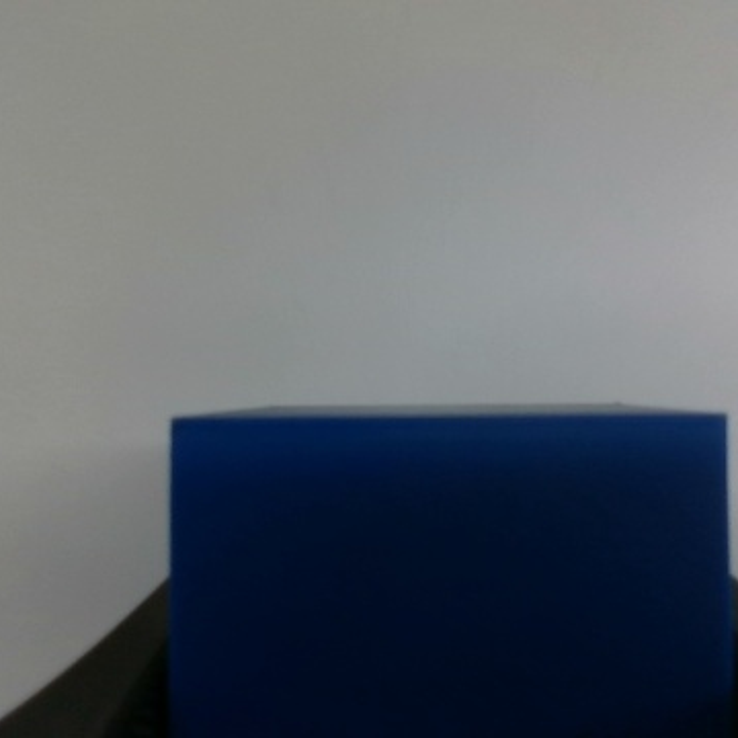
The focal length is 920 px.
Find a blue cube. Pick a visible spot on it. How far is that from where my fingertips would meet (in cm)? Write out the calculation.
Where the fingertips would meet: at (454, 623), depth ≈ 11.9 cm
Blue cube: at (452, 564), depth ≈ 8.5 cm
Forward = object depth − fingertip depth = 8.5 − 11.9 = -3.4 cm
Right of the fingertips ≈ -0.2 cm
Down from the fingertips ≈ -1.4 cm
Distance = √(forward² + right² + down²) = √((-3.4)² + (-0.2)² + (-1.4)²) = 3.7 cm
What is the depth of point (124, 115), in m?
0.18
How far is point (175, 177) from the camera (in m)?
0.18
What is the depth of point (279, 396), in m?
0.18
